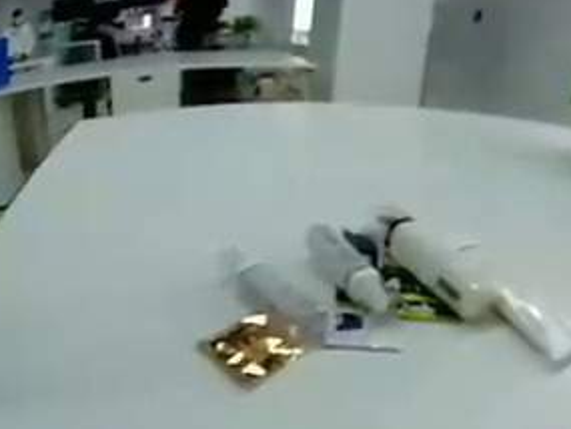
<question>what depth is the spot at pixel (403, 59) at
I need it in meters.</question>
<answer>2.90 m</answer>
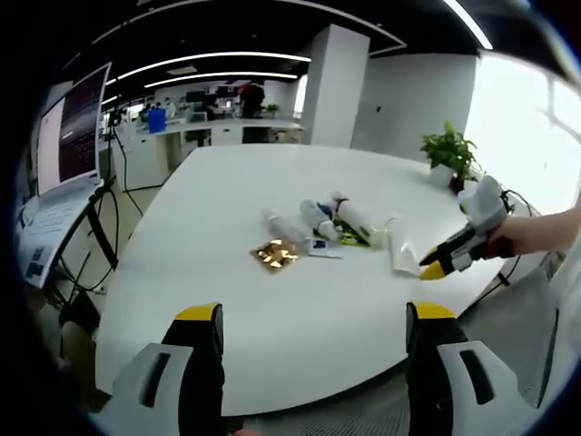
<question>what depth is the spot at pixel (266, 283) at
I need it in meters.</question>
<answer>0.27 m</answer>
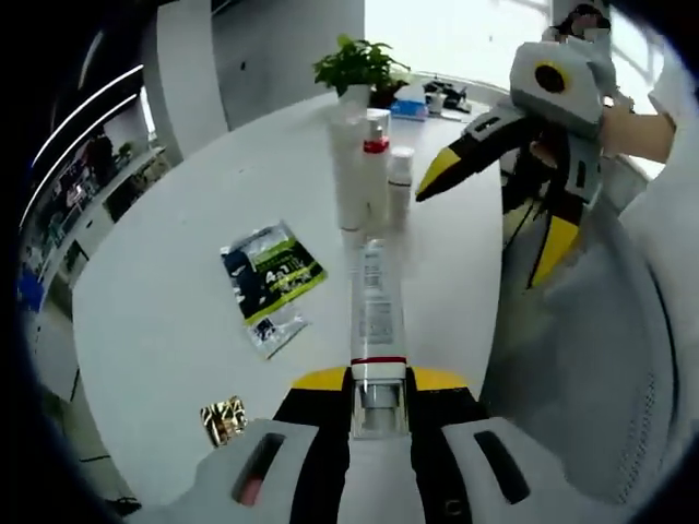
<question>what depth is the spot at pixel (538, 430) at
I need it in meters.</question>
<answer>0.15 m</answer>
